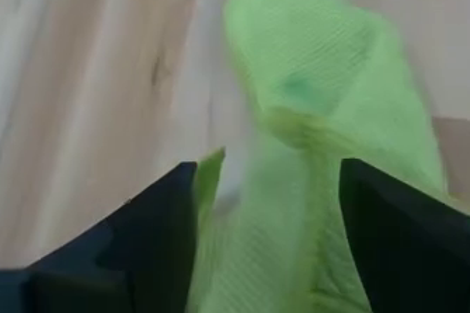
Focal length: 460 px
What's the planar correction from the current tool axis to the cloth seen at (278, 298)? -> right by 0.006 metres, down by 0.048 metres
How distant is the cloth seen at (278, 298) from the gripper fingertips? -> 0.050 metres
